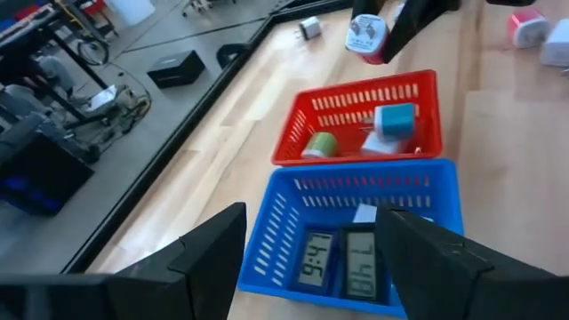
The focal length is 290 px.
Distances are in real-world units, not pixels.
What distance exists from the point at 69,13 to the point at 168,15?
2.080 metres

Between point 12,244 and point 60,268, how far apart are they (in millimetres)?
2773

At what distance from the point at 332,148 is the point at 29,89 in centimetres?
376.9

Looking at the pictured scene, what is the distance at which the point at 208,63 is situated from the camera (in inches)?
124.40

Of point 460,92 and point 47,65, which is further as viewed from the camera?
point 47,65

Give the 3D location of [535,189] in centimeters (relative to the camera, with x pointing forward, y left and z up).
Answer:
(23.0, -20.1, -2.2)

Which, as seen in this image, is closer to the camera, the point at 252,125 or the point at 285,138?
the point at 285,138

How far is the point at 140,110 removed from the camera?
308.7cm

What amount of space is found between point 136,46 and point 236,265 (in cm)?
570.9

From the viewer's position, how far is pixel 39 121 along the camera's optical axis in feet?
8.007

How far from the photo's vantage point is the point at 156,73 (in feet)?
10.264

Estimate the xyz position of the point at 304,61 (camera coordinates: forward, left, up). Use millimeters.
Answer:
(519, -32, 183)

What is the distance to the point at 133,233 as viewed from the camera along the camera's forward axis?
1.277 ft

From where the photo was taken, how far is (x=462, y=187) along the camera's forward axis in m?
0.255

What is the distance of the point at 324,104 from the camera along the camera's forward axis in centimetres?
34.2

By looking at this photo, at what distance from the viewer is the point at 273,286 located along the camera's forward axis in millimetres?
237

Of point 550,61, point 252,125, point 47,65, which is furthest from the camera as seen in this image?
point 47,65
